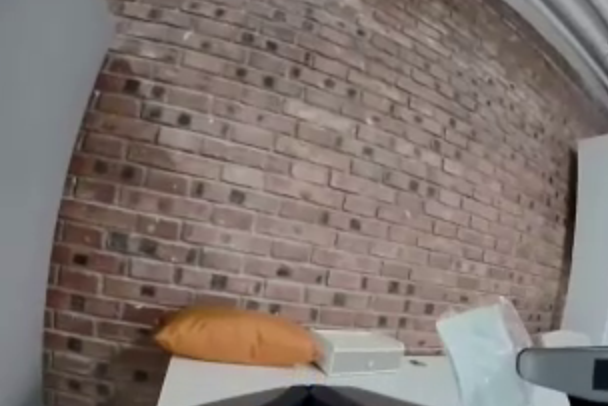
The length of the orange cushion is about 13.9 inches.
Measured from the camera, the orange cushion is 24.3 inches away.
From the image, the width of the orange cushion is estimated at 4.7 inches.
